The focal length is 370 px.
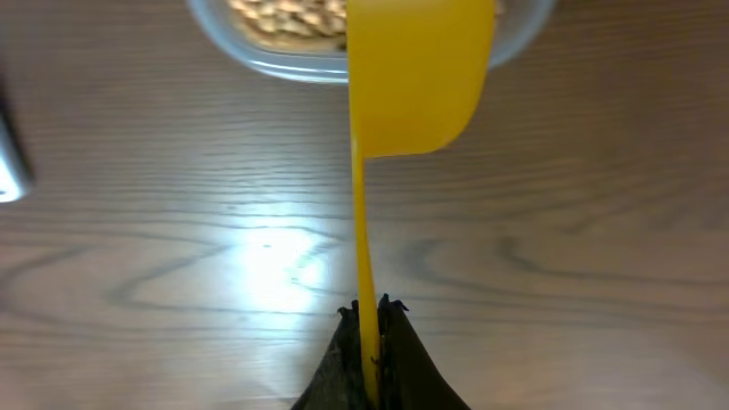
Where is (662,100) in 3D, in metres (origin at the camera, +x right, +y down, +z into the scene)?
(0.206, -0.070, 0.251)

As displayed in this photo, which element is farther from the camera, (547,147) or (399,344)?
(547,147)

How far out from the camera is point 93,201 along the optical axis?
0.263 metres

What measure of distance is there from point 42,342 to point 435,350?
33.6 centimetres

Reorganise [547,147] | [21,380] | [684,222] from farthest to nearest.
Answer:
1. [21,380]
2. [684,222]
3. [547,147]

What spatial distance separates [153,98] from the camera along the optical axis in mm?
238

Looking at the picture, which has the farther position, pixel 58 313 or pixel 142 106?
pixel 58 313

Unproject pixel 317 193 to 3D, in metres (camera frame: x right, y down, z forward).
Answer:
(-0.032, -0.007, 0.268)

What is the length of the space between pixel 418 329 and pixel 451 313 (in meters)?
0.032

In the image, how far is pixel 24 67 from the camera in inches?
8.98

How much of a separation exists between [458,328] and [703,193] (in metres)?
0.215

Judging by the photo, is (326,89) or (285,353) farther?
(285,353)

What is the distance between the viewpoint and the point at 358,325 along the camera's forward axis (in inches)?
3.13

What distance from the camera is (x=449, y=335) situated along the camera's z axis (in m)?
0.322

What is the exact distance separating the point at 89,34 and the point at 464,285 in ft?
1.026

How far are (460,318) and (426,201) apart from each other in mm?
115

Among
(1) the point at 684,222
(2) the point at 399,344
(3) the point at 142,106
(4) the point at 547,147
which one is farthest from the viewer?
(1) the point at 684,222

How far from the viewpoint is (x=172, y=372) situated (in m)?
0.328

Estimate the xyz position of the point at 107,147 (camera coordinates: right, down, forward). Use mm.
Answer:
(-172, -38, 249)

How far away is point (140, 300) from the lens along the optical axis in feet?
0.974

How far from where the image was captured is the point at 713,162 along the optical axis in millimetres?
270

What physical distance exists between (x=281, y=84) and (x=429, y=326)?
0.227 m

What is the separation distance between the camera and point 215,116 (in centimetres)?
24.5
